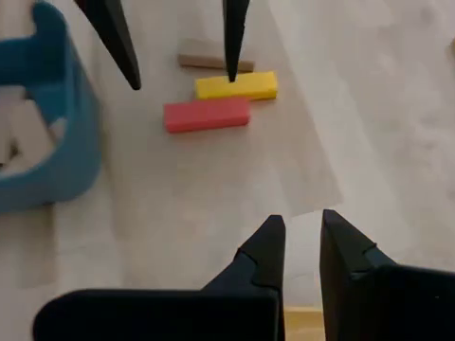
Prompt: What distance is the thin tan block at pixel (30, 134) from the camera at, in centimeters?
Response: 23.9 cm

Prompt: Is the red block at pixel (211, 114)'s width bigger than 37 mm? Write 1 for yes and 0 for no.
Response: 0

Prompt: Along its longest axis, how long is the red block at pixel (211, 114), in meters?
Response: 0.075 m

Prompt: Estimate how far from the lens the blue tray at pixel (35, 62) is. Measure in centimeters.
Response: 25.6 cm

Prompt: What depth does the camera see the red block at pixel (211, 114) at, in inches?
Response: 10.7 in

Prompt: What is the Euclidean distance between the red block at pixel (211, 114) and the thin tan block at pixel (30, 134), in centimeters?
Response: 14.4 cm

